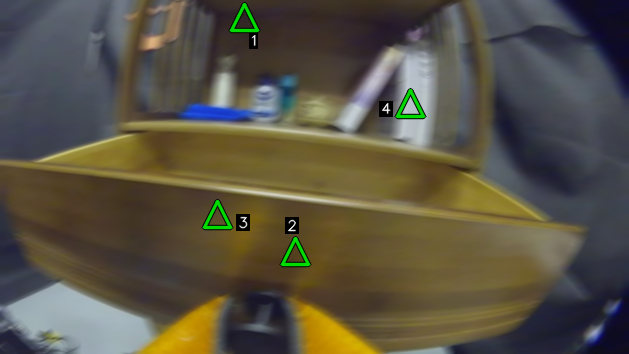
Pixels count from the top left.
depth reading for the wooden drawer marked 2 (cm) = 13
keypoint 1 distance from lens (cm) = 58
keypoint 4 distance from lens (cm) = 49
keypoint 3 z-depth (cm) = 12
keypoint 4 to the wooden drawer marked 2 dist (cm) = 48
